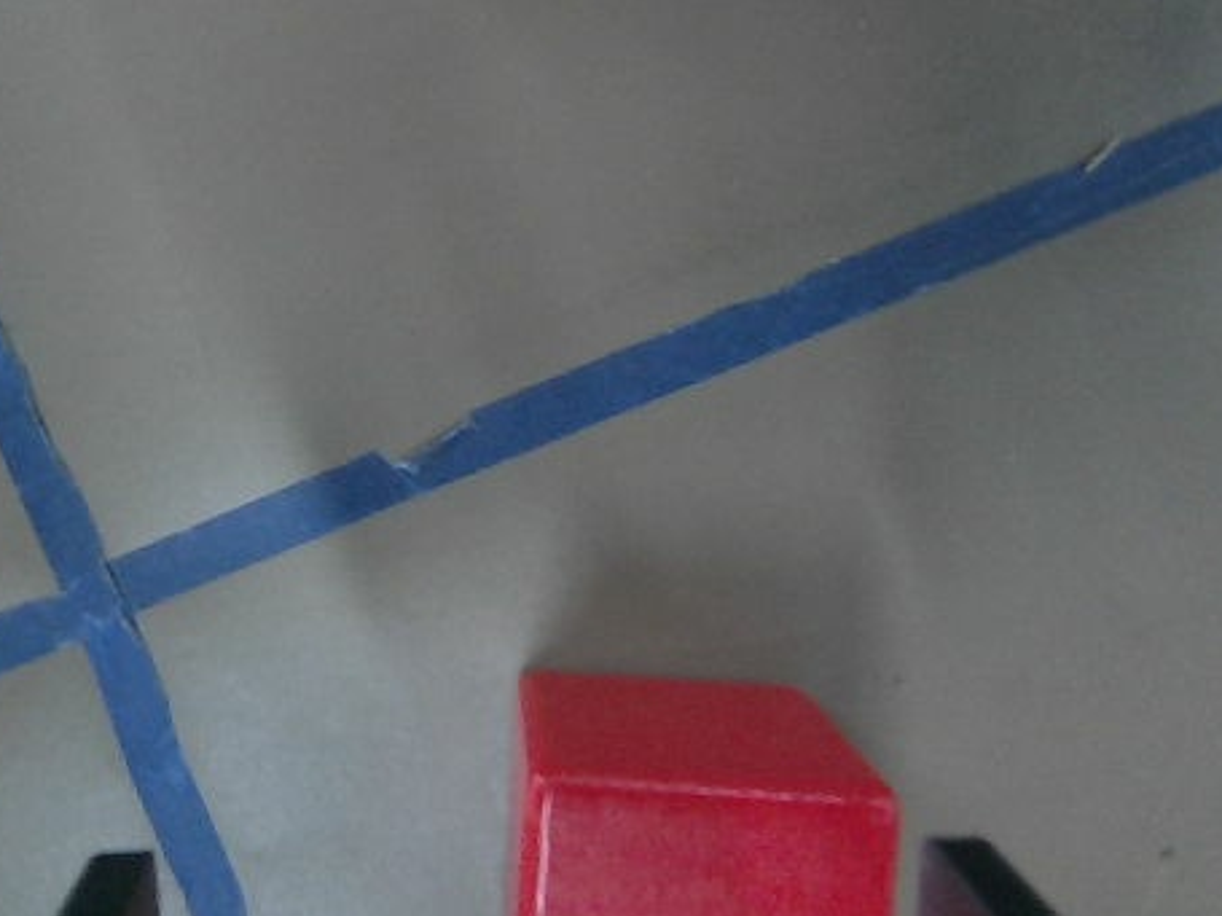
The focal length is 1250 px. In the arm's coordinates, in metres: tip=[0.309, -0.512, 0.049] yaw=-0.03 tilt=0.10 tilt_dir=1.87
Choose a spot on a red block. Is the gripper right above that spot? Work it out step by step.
Red block: at (710, 836)
Going straight down, the gripper lands at: (528, 852)
Error right in the picture ~ 0.024 m
Error up in the picture ~ 0.002 m
Picture right, in the arm's axes = (cos(yaw), sin(yaw)) = (cos(-0.03), sin(-0.03)) = (1.000, -0.030)
Picture up, in the arm's axes = (-sin(yaw), cos(yaw)) = (0.030, 1.000)
Move = error right * picture right + error up * picture up = 0.024 * (1.000, -0.030) + 0.002 * (0.030, 1.000) = (0.024, 0.001) m
Goal = tip + move = (0.309, -0.512) + (0.024, 0.001) = (0.333, -0.511) m
Distance to move = sqrt(0.024**2 + 0.001**2) = 0.024 m
Lined up (within 0.02 m)? 0.024 >= 0.02, so no
